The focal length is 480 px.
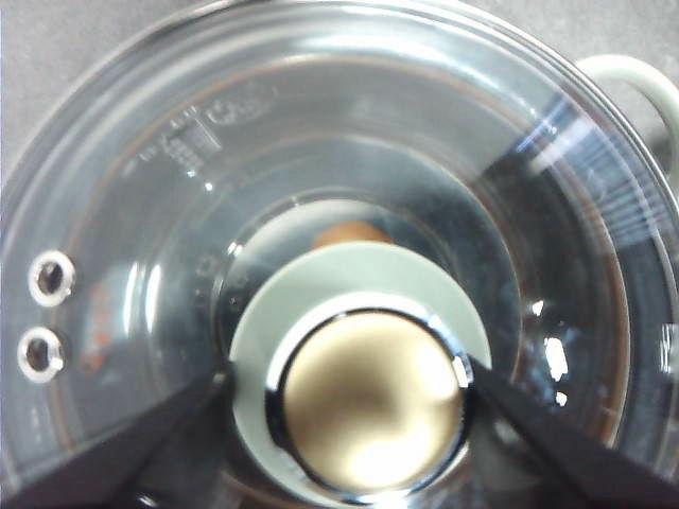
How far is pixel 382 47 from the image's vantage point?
17.3cm

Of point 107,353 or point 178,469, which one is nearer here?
point 178,469

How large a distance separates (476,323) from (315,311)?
49 millimetres

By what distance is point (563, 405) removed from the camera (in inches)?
8.52

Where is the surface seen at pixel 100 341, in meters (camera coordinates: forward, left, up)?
(0.190, 0.099, -0.035)

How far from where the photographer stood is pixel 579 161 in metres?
0.180

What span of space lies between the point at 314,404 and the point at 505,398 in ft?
0.131

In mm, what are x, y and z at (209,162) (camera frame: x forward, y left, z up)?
(208, 62, 39)

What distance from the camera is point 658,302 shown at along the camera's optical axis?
0.569 ft

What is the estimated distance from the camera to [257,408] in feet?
0.382

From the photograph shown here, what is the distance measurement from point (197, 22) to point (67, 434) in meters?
0.146

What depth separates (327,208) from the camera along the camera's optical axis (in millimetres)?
260

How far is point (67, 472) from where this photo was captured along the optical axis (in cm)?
7.5

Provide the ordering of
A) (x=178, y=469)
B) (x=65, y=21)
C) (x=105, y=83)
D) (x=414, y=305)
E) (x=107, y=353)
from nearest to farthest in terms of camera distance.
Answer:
(x=178, y=469), (x=414, y=305), (x=105, y=83), (x=107, y=353), (x=65, y=21)

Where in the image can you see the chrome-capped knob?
[366,398]

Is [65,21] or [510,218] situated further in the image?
[65,21]

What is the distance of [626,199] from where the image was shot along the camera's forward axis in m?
0.175

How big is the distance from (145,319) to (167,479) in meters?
0.151

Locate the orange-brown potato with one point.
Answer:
(350, 234)
